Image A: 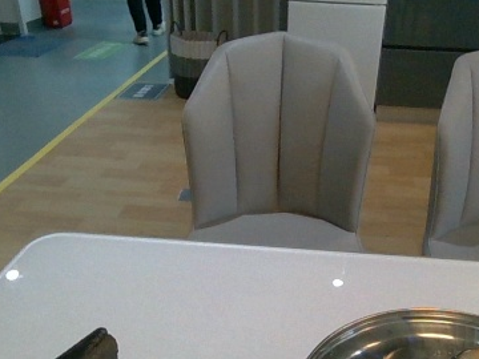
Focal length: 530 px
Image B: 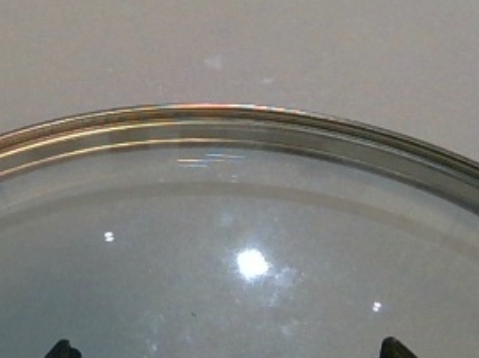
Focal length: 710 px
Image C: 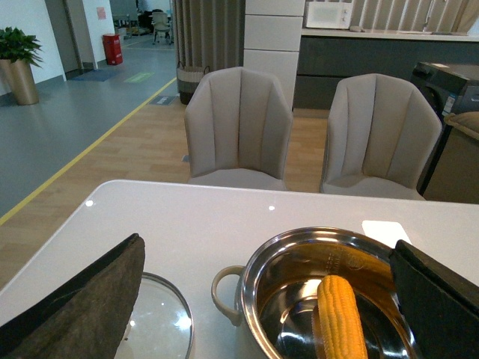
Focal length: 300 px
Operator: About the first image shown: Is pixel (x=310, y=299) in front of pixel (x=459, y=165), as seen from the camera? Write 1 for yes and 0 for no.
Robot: 1
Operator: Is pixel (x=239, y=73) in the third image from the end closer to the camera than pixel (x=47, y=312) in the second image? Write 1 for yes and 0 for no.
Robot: 0
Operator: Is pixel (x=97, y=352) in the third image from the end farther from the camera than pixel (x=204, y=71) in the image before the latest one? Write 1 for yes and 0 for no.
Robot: 0
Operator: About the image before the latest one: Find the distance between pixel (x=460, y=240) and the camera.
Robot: Approximately 17 cm
